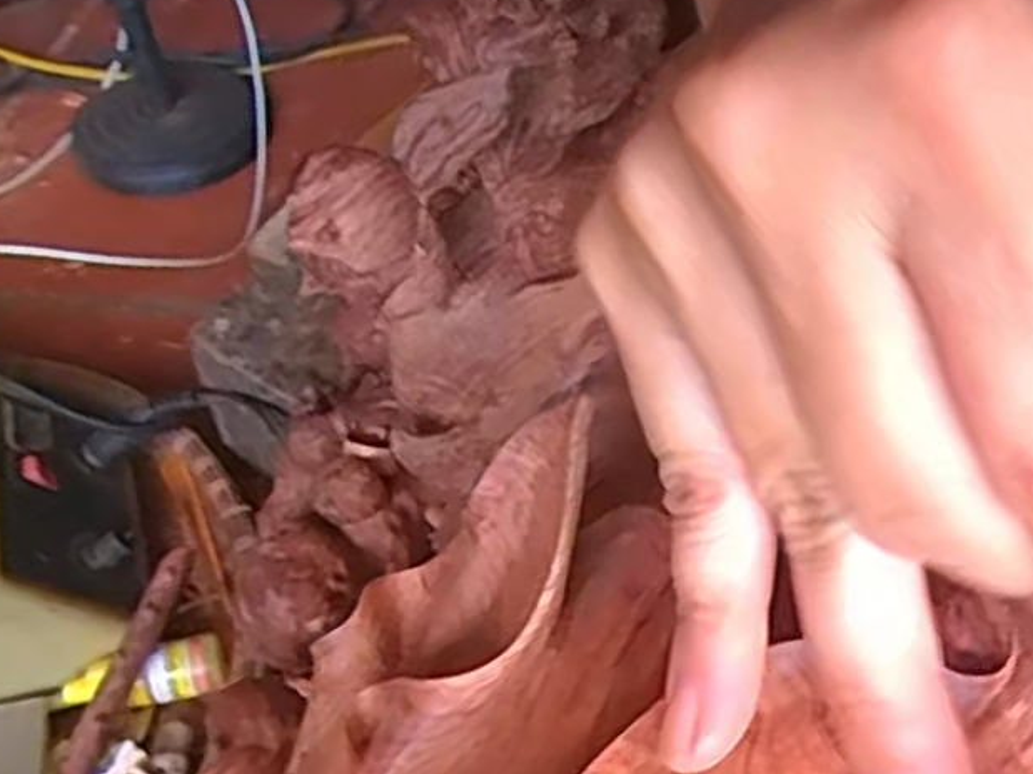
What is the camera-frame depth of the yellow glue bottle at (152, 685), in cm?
41.4
